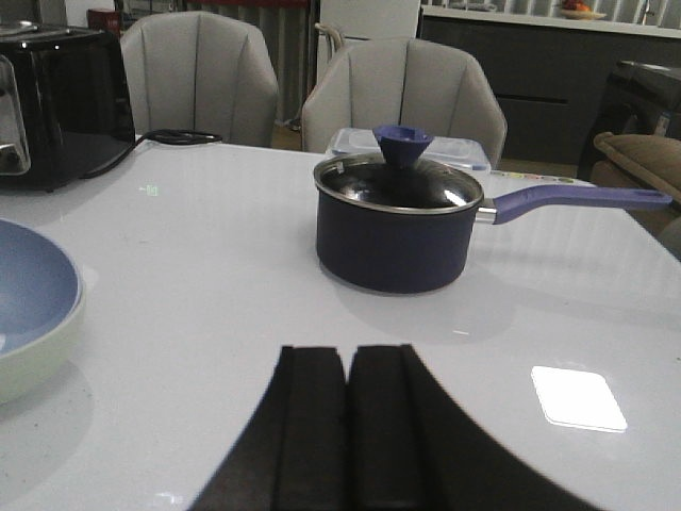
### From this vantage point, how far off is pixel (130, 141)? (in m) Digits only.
0.818

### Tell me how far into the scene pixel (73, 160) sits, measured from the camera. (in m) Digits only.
0.671

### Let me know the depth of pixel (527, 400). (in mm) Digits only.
388

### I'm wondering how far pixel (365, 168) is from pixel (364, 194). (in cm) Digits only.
5.2

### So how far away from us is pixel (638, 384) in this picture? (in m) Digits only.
0.415

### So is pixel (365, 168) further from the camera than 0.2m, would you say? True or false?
true

